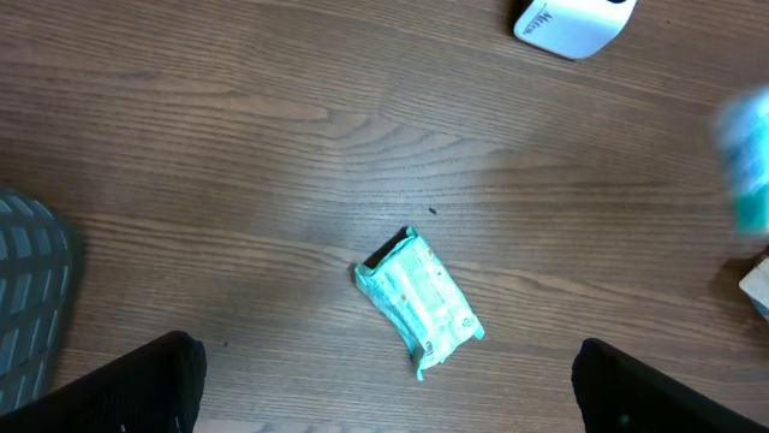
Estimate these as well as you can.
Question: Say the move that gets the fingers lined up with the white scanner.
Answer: 17 cm right, 7 cm up

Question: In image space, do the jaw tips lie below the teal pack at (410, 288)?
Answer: yes

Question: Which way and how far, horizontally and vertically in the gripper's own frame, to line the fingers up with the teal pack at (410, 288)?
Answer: 2 cm right, 13 cm down

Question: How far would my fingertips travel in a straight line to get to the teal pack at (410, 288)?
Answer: 25 cm

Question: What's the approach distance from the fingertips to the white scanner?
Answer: 33 cm

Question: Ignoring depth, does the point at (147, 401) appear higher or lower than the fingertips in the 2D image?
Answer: lower

